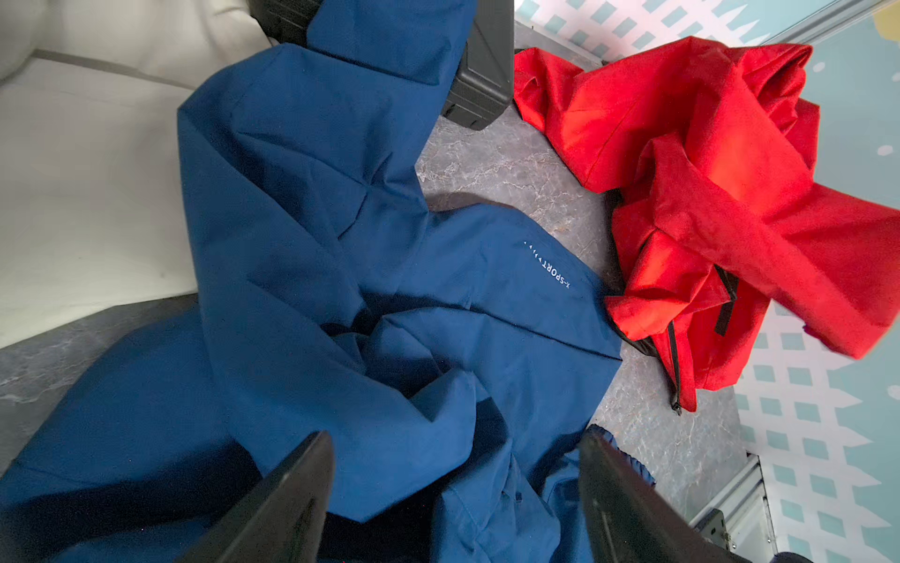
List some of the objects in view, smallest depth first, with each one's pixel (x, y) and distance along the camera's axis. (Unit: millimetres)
- blue jacket: [457, 360], 266 mm
- black plastic case: [481, 89], 299 mm
- red jacket: [709, 147], 321 mm

